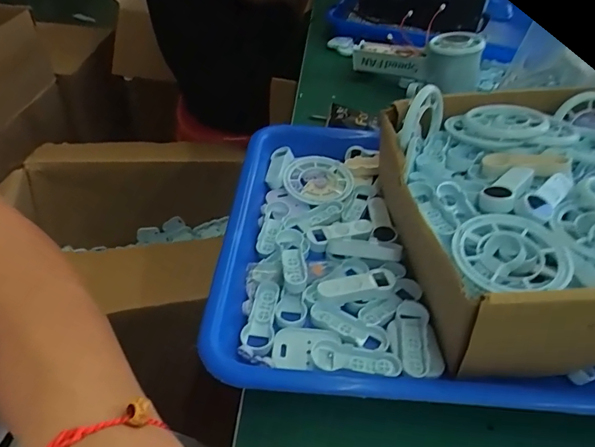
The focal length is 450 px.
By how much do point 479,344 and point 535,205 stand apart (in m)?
0.087

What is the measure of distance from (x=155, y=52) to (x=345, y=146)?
3.055 feet

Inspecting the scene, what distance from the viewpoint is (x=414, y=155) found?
30.9 centimetres

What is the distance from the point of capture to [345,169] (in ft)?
1.236

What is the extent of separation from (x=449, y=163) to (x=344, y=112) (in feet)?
0.465

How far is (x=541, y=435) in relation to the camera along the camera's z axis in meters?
0.226

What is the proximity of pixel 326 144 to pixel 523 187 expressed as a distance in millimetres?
175

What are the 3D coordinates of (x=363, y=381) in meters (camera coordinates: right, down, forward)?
(0.033, 0.080, 0.230)

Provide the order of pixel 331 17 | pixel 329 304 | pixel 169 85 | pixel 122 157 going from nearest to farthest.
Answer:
pixel 329 304
pixel 331 17
pixel 122 157
pixel 169 85

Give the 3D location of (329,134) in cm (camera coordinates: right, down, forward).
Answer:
(2.8, -7.7, 39.6)

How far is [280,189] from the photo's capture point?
36.6 centimetres

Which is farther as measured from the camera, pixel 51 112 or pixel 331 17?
pixel 51 112

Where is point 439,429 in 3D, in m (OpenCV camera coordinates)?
(0.071, 0.104, 0.228)

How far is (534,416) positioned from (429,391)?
5.2cm

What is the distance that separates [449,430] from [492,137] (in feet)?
0.597

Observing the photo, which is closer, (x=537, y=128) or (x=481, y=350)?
(x=481, y=350)

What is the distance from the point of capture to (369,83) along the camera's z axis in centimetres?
53.0

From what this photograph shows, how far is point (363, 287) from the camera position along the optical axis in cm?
28.0

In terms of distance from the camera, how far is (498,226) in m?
0.246

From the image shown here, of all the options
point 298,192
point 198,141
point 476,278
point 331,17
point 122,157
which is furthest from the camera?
point 198,141

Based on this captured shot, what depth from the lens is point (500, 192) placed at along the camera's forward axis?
0.257 m

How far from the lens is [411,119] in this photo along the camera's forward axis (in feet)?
0.978

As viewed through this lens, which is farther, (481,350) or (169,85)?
(169,85)
